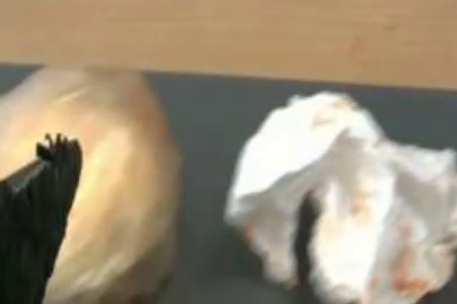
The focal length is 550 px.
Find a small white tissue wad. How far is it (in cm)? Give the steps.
Position in the image: (396, 207)
Edges: (241, 154), (454, 260)
Apparent size = √((454 - 241)² + (260 - 154)²) = 238 px
Physical size ≈ 9.0 cm
Distance from the camera = focal length · physical size / apparent size = 550 · 9.0 / 238 = 20.8 cm
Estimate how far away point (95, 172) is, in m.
0.196
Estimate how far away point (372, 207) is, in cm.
19.2
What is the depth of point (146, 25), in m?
0.367
